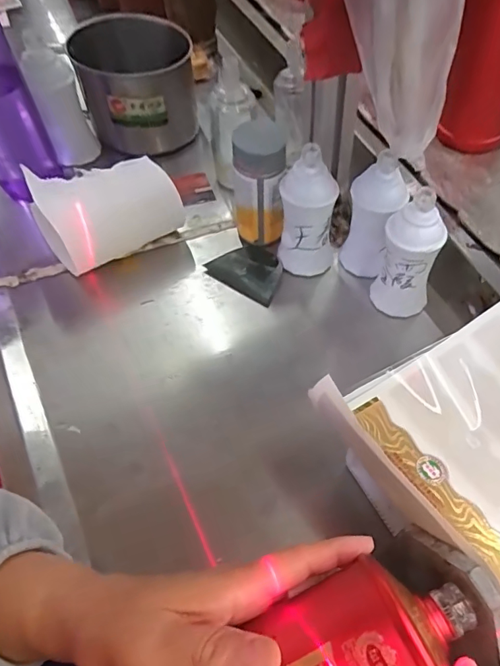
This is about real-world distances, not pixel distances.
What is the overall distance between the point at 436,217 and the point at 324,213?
10.6 cm

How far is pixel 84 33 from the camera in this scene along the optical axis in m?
0.719

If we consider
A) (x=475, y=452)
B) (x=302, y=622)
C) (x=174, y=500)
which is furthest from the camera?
(x=174, y=500)

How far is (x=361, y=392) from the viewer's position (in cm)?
34.7

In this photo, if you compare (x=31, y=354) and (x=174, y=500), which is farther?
(x=31, y=354)

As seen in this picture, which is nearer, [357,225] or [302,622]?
[302,622]

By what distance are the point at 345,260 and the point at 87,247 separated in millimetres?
263

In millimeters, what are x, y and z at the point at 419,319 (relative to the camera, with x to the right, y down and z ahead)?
(183, -9, 488)

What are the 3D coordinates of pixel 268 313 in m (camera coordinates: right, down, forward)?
(0.024, -0.013, 0.500)

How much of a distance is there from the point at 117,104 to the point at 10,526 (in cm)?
50.2

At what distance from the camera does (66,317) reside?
50.1 cm

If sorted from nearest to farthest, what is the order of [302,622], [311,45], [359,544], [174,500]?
[302,622] → [359,544] → [174,500] → [311,45]

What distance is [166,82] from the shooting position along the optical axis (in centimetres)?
61.9

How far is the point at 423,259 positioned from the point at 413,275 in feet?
0.074

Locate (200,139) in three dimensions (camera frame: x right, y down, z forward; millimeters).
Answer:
(-54, -237, 699)

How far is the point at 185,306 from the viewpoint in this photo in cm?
50.3

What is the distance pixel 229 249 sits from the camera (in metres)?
0.553

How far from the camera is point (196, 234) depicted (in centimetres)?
58.1

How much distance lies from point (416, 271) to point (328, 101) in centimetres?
18.4

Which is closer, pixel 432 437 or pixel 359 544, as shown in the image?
pixel 359 544

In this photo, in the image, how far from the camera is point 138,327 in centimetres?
48.9

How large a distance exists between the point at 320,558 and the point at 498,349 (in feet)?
0.820

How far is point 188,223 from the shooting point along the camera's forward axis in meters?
0.586
